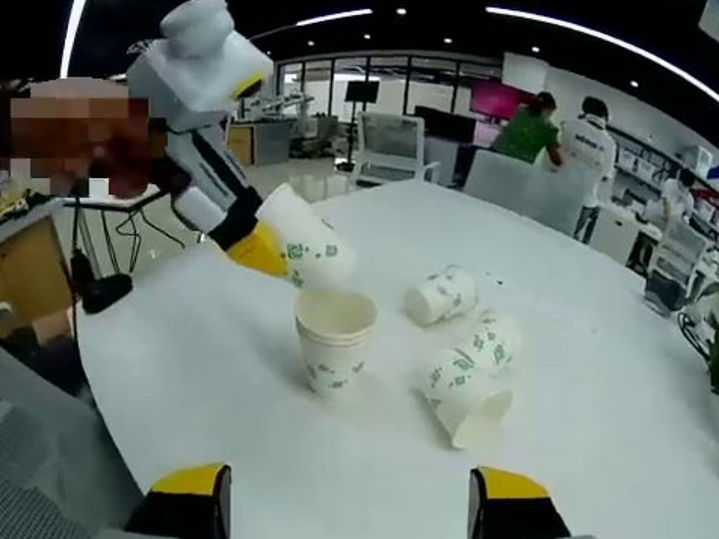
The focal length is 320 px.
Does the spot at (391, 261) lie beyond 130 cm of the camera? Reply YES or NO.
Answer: NO
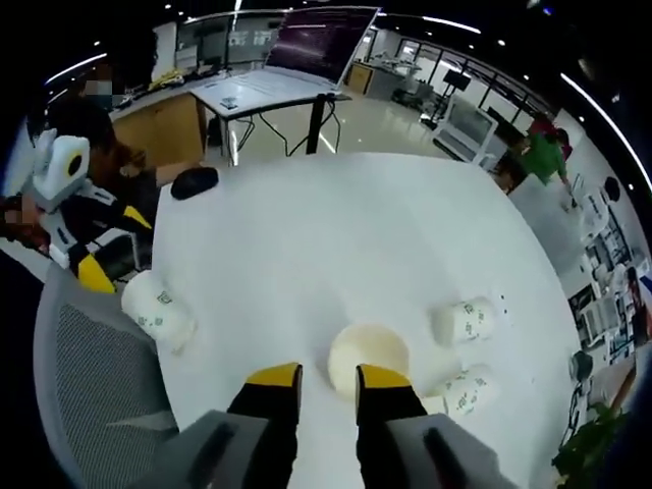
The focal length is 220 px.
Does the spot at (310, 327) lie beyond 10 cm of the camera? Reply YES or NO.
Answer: YES
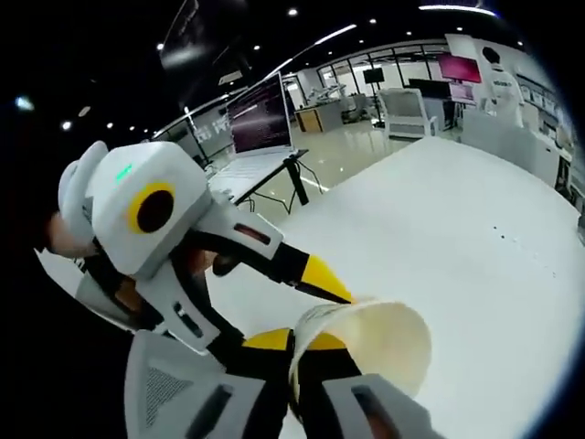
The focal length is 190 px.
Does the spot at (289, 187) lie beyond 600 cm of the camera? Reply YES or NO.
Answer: NO
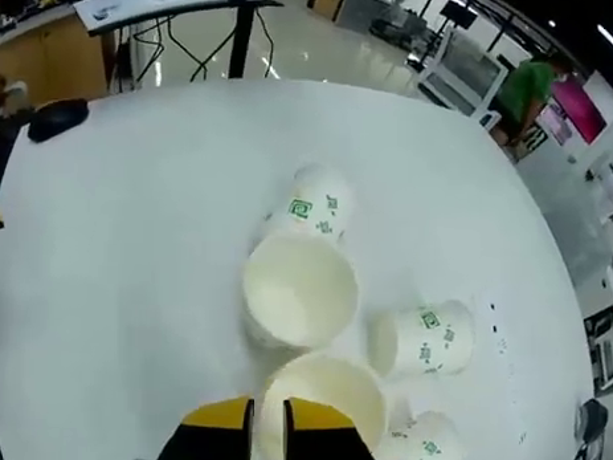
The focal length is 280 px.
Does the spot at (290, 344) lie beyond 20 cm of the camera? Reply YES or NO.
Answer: NO
